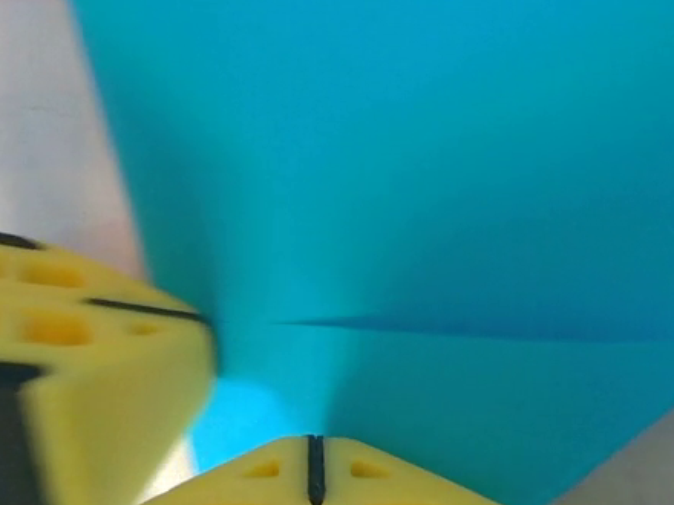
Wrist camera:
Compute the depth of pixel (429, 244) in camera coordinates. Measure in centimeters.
8.0cm
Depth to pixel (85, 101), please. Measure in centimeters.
11.8cm
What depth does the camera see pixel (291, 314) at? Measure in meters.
0.099m
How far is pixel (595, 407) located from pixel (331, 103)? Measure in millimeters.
51mm
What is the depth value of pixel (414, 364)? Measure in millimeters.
87mm
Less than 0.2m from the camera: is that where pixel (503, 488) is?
yes
